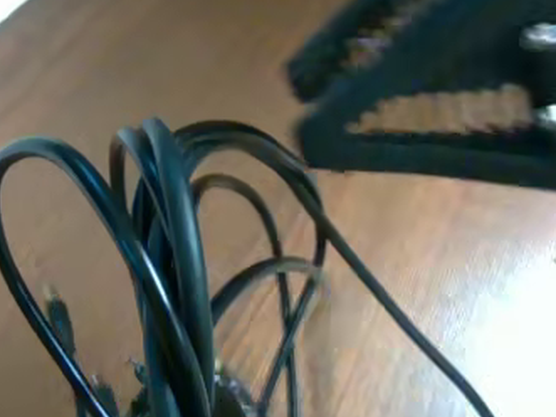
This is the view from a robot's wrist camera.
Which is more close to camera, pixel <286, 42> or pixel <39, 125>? pixel <39, 125>
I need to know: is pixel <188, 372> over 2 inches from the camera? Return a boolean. True
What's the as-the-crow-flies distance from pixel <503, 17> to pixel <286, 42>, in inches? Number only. 18.4
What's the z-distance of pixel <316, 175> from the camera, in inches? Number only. 18.4
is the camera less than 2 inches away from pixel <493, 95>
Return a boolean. False
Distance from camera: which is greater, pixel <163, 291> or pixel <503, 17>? pixel <503, 17>
